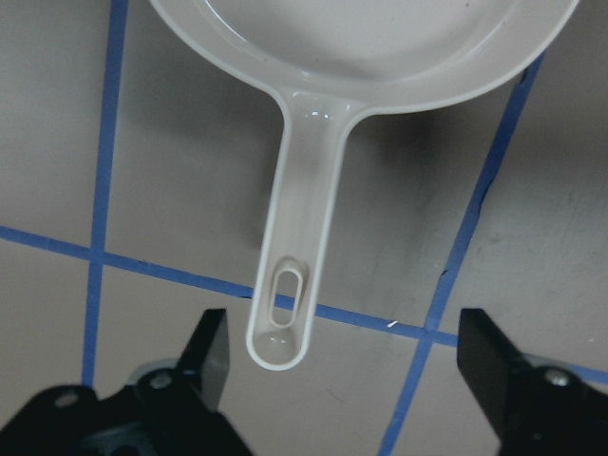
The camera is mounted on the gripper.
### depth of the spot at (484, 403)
about 12.3 cm

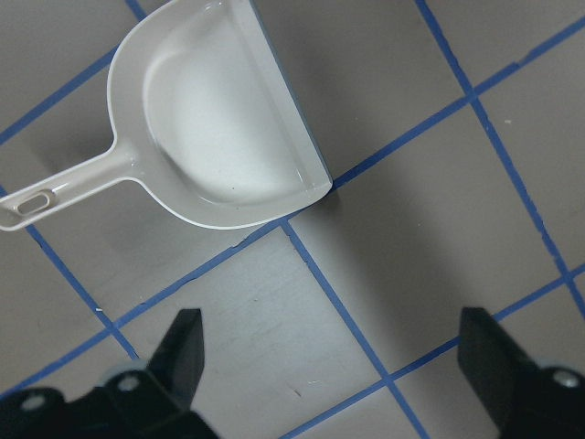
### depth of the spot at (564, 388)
about 9.4 cm

